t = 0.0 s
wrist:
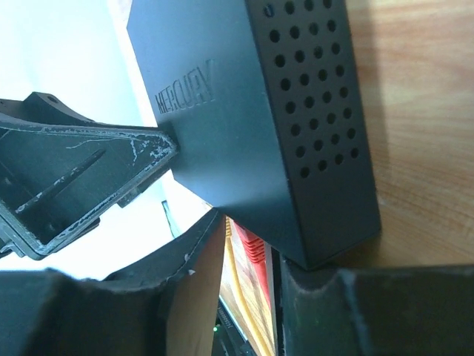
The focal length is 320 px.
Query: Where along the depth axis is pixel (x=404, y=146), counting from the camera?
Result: 6.8 cm
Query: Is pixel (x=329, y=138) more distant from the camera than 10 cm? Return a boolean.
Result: False
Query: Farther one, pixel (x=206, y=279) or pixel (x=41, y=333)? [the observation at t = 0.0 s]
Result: Pixel (x=206, y=279)
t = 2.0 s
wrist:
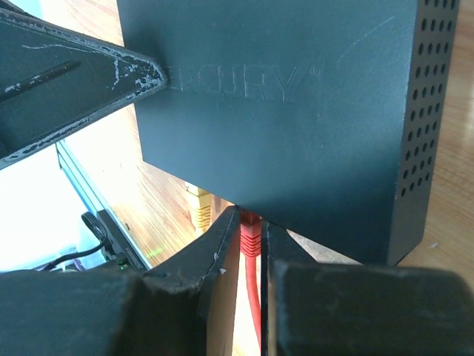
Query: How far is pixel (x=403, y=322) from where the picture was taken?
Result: 2.9 cm
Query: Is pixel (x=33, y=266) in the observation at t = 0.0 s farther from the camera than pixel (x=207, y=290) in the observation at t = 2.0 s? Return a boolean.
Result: True
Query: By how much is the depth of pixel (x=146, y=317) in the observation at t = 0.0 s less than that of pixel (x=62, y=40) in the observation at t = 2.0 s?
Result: 7.5 cm
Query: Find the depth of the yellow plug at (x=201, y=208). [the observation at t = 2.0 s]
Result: 19.5 cm
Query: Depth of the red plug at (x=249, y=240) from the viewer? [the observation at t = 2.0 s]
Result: 13.5 cm
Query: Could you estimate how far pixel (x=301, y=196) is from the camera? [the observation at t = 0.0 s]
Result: 7.2 cm
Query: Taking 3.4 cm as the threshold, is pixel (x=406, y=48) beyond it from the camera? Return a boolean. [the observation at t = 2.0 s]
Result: True
